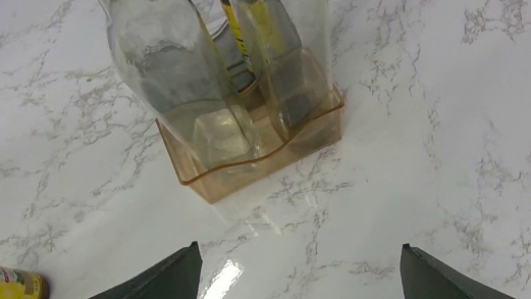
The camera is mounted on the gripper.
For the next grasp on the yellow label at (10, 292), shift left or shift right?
left
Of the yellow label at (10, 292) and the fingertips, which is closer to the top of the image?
the fingertips
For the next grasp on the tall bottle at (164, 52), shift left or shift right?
left
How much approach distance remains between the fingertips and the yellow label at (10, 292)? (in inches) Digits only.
3.5
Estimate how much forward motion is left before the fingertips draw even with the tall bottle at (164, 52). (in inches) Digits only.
5.5
